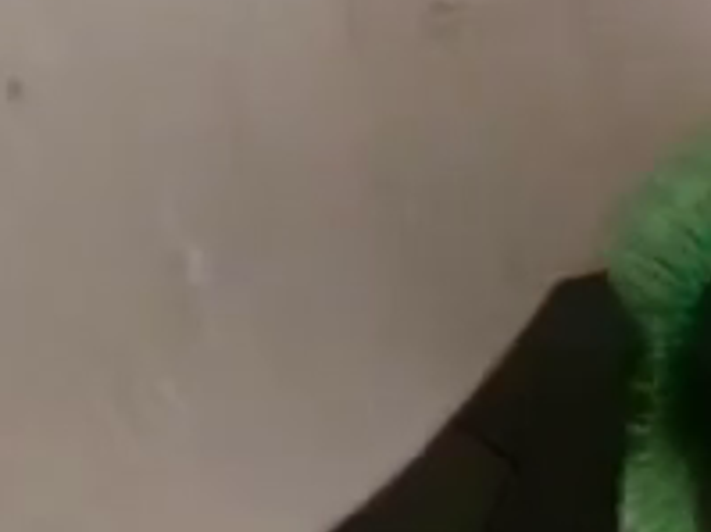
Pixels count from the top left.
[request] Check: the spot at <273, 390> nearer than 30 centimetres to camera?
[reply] Yes.
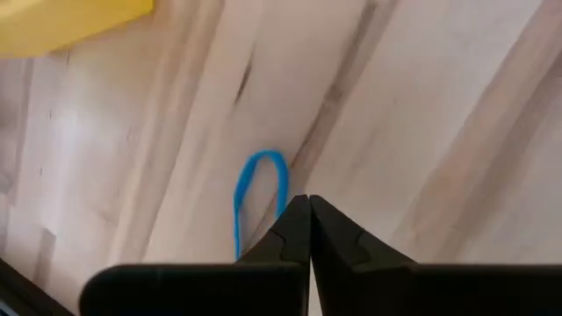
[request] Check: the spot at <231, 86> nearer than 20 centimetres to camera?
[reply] Yes.
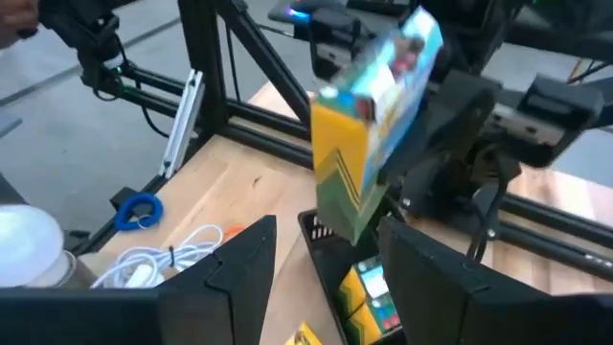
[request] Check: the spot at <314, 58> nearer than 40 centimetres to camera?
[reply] Yes.
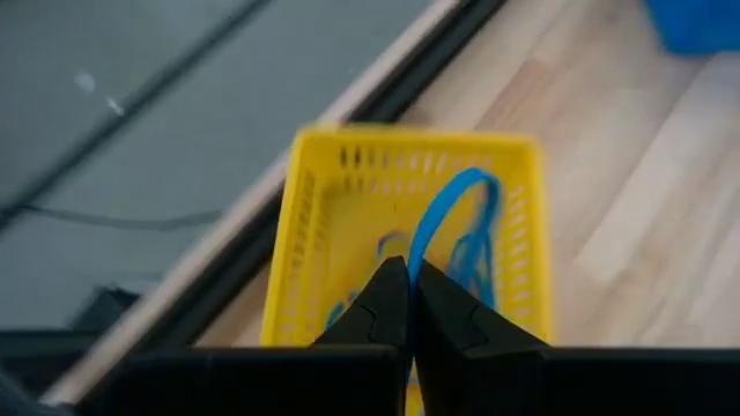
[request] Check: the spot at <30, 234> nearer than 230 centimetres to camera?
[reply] Yes.
